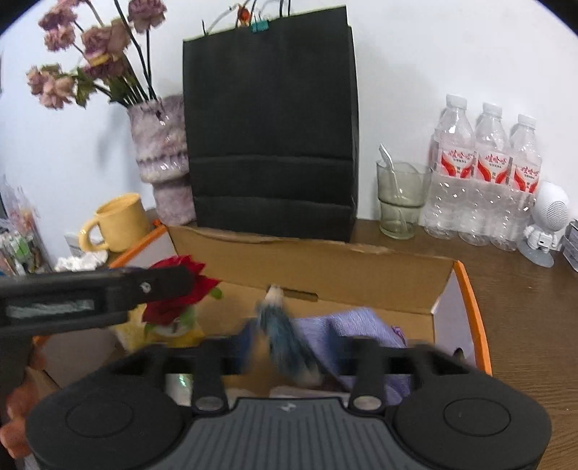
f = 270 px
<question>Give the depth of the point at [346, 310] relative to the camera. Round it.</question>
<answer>Approximately 27 centimetres</answer>
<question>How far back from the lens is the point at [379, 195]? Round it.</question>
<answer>Approximately 38 centimetres</answer>
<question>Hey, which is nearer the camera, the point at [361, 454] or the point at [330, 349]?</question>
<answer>The point at [361, 454]</answer>
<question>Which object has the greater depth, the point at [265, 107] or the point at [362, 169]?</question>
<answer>The point at [362, 169]</answer>
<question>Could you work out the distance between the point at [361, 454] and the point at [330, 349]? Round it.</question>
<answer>Approximately 6 centimetres</answer>
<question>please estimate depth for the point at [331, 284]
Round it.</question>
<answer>Approximately 27 centimetres</answer>
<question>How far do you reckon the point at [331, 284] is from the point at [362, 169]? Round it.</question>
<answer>Approximately 24 centimetres</answer>
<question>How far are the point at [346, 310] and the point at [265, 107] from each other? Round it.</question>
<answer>Approximately 27 centimetres</answer>
